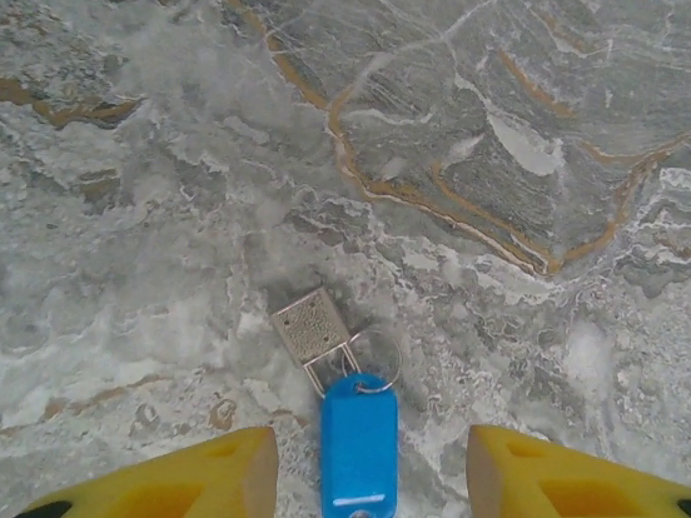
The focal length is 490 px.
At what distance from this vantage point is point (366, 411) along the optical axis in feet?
0.45

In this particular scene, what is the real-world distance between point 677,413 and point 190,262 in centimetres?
15.9

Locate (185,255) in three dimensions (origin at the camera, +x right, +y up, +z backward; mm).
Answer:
(-46, 1, -143)

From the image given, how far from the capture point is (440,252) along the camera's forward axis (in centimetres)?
14.8

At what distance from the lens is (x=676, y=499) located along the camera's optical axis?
2.36 inches

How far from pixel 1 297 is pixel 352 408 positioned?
0.10 metres

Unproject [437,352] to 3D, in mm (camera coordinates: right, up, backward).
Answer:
(28, -28, -147)

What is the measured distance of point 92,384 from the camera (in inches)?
5.48

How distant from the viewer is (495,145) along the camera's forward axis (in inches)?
5.93

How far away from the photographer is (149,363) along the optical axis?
0.14m

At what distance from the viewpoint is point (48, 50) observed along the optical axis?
0.14 meters

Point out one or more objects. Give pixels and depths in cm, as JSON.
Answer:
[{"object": "blue key tag", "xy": [358, 456], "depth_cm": 13.7}]

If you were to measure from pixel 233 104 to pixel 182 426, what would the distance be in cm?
9.4

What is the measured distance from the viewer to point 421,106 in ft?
0.49

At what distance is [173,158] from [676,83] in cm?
16.1
